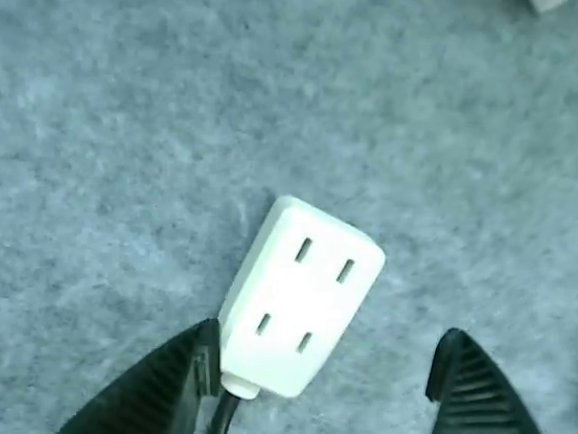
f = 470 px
how long is the white outlet block at <304, 294>
I need it in cm. 5.7
Find the true width of the white outlet block at <304, 294>. I need it in cm. 3.3
What depth does the camera see the white outlet block at <304, 294> at, in cm? 11.9
